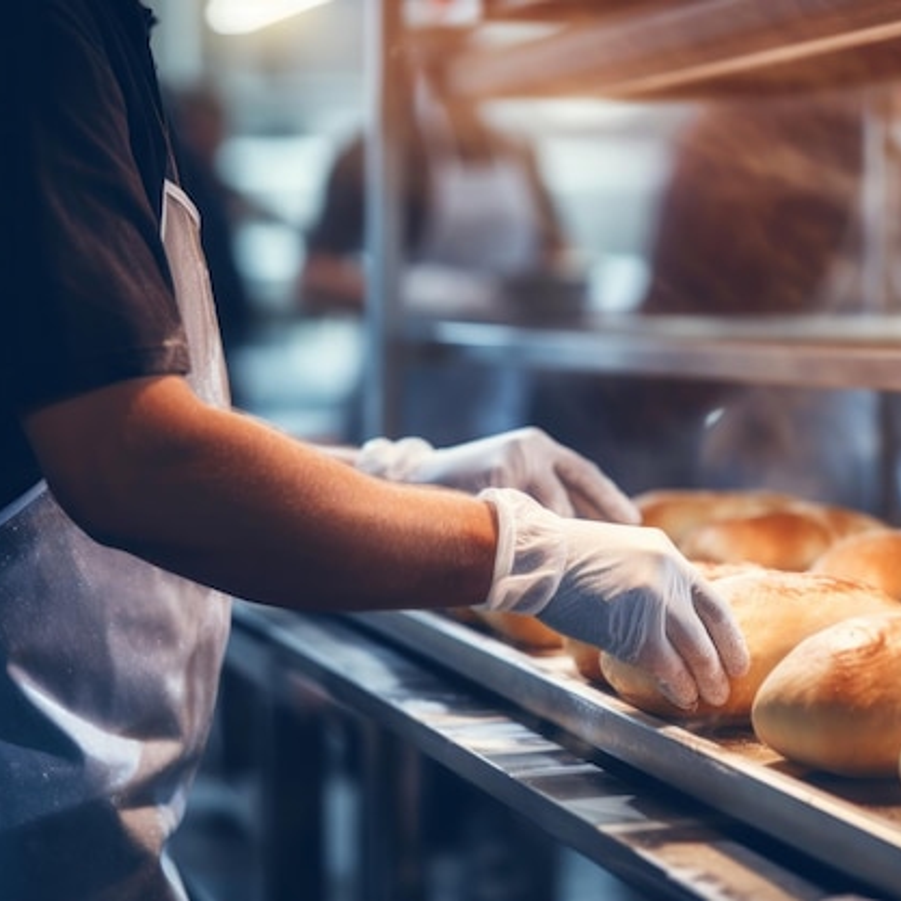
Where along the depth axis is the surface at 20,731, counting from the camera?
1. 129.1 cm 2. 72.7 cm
1
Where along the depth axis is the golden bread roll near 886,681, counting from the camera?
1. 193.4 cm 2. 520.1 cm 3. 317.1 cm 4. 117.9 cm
4
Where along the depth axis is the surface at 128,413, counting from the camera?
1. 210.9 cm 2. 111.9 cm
2
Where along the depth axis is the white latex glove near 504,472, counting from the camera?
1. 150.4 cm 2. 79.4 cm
1
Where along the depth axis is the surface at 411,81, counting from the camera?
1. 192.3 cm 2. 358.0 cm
1
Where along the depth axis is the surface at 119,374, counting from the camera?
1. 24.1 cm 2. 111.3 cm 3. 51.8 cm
2
